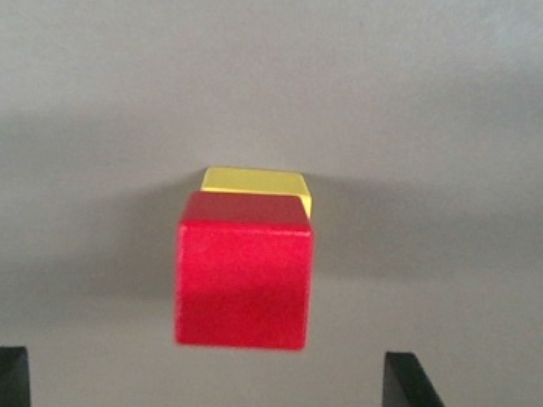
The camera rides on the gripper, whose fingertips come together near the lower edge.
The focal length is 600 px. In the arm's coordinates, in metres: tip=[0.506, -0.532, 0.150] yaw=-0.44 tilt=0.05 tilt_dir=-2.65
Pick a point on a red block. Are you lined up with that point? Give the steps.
Red block: pixel (245, 246)
Where the gripper would land: (222, 307)
Offset right in the image ≈ 0.009 m
Offset up in the image ≈ 0.023 m
Image right, in the arm's axes = (cos(yaw), sin(yaw)) = (cos(-0.44), sin(-0.44)) = (0.905, -0.426)
Image up, in the arm's axes = (-sin(yaw), cos(yaw)) = (0.426, 0.905)
Move = offset right * image right + offset up * image up = 0.009 * (0.905, -0.426) + 0.023 * (0.426, 0.905) = (0.018, 0.017) m
Goal = tip + move = (0.506, -0.532) + (0.018, 0.017) = (0.524, -0.515) m
Distance to move = sqrt(0.018^2 + 0.017^2) = 0.025 m
Lined up (within 0.02 m)? 0.025 >= 0.02, so no
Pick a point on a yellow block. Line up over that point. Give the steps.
Yellow block: pixel (221, 177)
Where the gripper would land: (222, 307)
Offset right in the image ≈ -0.005 m
Offset up in the image ≈ 0.036 m
Image right, in the arm's axes = (cos(yaw), sin(yaw)) = (cos(-0.44), sin(-0.44)) = (0.905, -0.426)
Image up, in the arm's axes = (-sin(yaw), cos(yaw)) = (0.426, 0.905)
Move = offset right * image right + offset up * image up = -0.005 * (0.905, -0.426) + 0.036 * (0.426, 0.905) = (0.011, 0.035) m
Goal = tip + move = (0.506, -0.532) + (0.011, 0.035) = (0.517, -0.497) m
Distance to move = sqrt(0.011^2 + 0.035^2) = 0.037 m
Lined up before the move (within 0.02 m)? 0.037 >= 0.02, so no
